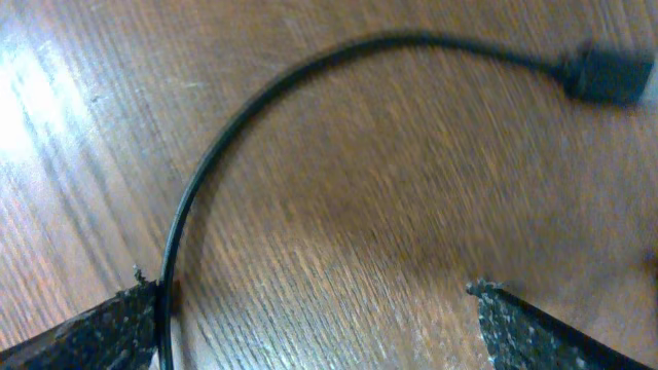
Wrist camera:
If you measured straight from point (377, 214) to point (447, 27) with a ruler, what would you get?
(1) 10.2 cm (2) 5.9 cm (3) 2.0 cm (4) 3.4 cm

2

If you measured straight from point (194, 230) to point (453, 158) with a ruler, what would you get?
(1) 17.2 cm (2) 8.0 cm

2

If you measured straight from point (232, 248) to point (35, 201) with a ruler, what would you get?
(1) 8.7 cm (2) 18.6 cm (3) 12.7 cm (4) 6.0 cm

4

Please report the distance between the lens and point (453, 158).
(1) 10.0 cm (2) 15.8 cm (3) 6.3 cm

1

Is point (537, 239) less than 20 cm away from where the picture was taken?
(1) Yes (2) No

1

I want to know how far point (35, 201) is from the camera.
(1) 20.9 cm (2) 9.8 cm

2

